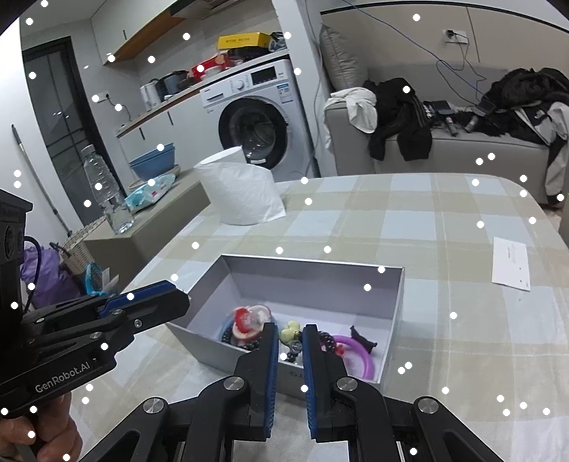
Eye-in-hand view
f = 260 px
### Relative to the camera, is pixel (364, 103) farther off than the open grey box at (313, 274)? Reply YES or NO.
YES

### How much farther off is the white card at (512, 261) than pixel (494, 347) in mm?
66 mm

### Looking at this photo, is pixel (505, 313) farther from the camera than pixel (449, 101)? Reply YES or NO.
NO

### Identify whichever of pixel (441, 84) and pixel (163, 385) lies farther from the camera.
pixel (441, 84)

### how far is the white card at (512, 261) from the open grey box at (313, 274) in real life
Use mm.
235 mm

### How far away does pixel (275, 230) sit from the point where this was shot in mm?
415 mm

